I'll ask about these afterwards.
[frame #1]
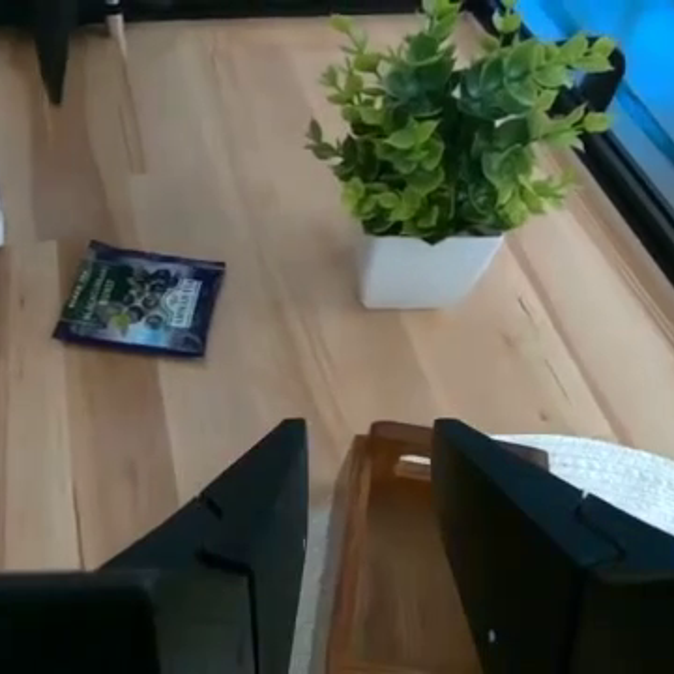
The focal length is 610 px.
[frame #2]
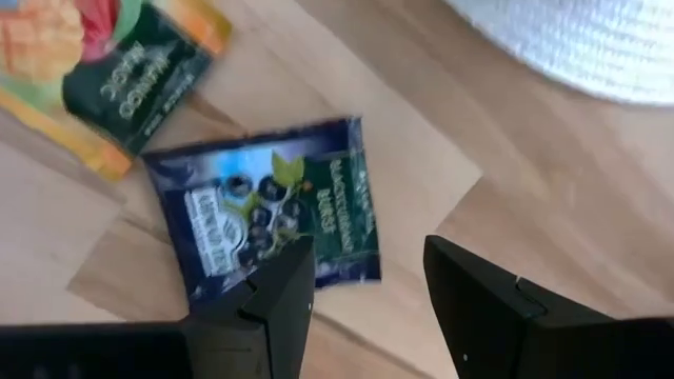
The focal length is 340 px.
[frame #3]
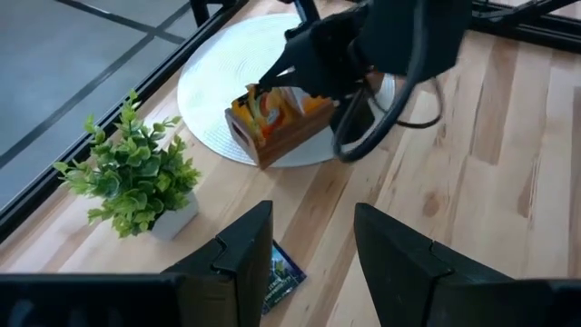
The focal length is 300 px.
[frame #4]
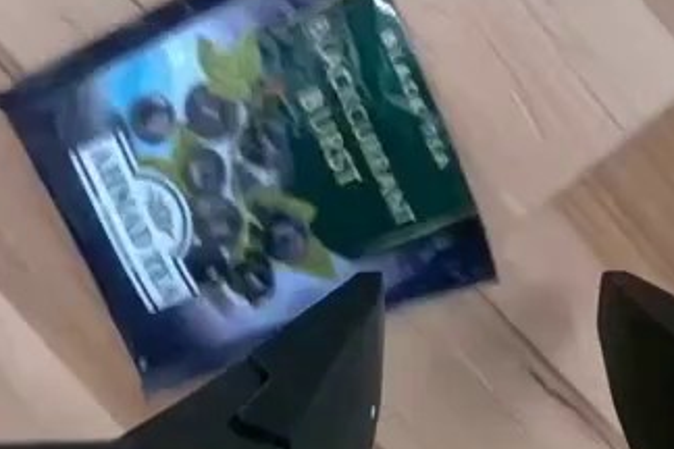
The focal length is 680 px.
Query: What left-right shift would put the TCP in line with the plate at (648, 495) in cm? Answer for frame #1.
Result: 15.2 centimeters right
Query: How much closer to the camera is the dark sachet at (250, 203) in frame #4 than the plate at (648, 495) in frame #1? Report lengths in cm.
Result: 17.3 centimeters
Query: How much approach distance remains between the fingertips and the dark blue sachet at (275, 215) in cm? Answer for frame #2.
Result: 2.6 centimeters
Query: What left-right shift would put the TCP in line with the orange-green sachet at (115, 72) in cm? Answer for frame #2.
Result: 8.5 centimeters left
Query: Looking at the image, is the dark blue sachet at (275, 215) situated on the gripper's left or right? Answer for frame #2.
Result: left
